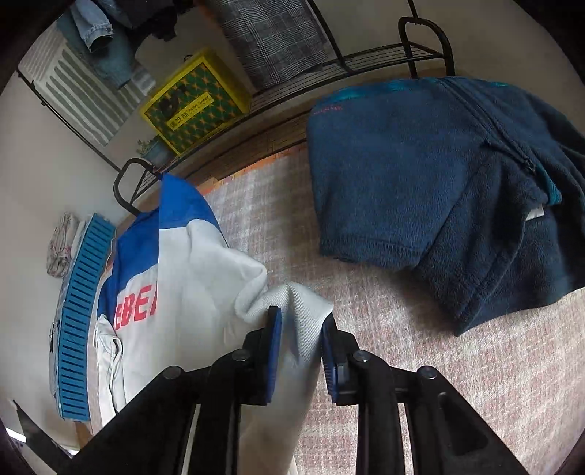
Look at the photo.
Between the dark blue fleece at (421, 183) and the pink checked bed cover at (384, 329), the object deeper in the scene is the pink checked bed cover.
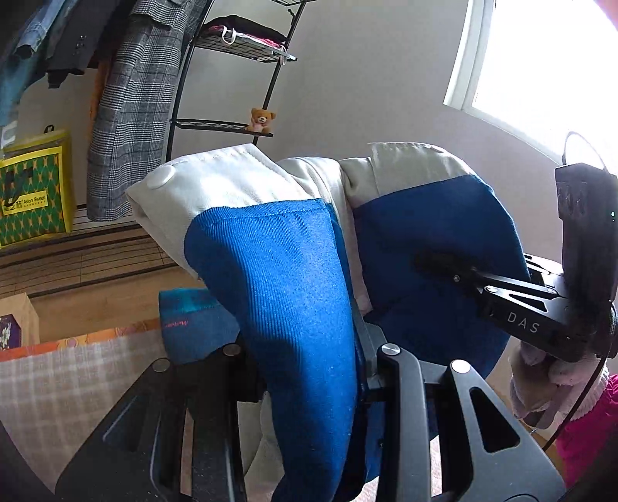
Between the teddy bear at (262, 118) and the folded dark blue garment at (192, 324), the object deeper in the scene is the teddy bear.
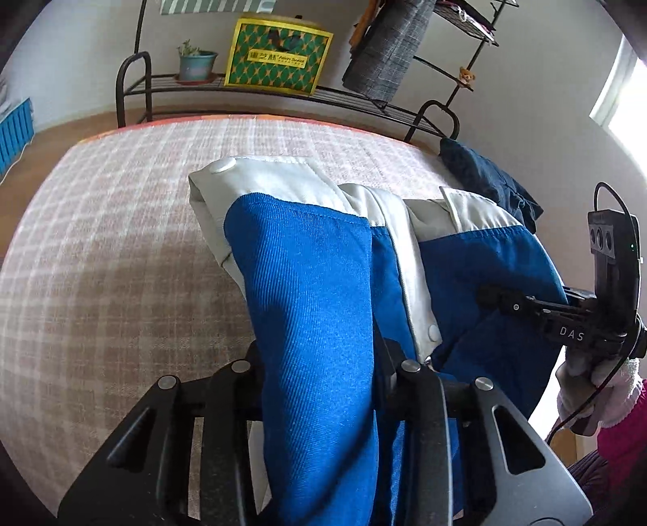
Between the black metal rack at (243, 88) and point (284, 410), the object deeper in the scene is the black metal rack at (243, 88).
